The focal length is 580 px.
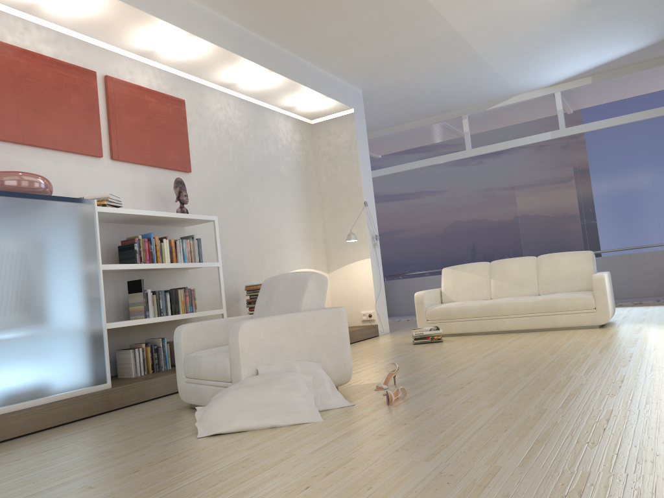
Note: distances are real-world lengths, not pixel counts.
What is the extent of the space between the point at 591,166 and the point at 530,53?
2.29 metres

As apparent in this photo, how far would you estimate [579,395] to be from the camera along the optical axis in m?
3.07

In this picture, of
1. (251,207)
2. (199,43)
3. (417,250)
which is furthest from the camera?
(417,250)

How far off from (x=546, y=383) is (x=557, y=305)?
3.00 meters

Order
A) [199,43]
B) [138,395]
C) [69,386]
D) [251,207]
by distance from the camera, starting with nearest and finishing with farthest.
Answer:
[69,386]
[138,395]
[199,43]
[251,207]

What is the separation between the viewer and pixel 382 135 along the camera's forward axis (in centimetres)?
1079

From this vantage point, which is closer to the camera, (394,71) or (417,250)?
(394,71)

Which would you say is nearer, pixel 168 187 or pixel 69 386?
pixel 69 386

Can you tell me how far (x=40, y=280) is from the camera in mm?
3828

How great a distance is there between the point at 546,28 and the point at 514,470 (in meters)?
6.38

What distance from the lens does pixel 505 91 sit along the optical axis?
9283mm

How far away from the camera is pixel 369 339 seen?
764cm

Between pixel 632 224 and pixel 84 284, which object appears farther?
pixel 632 224

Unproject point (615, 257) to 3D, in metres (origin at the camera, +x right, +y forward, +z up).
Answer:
(4.35, 8.81, -0.13)

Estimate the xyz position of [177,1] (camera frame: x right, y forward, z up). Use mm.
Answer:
(-1424, 5295, 2278)

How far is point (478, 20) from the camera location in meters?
6.58

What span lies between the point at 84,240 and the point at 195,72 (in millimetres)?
2887

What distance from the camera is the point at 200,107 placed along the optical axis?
6.44m

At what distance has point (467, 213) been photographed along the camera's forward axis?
1512cm

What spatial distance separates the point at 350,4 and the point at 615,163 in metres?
5.23

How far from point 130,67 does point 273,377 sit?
3.80m

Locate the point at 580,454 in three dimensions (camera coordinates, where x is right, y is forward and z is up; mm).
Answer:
(914, 2119, -756)

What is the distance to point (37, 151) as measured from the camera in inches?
184
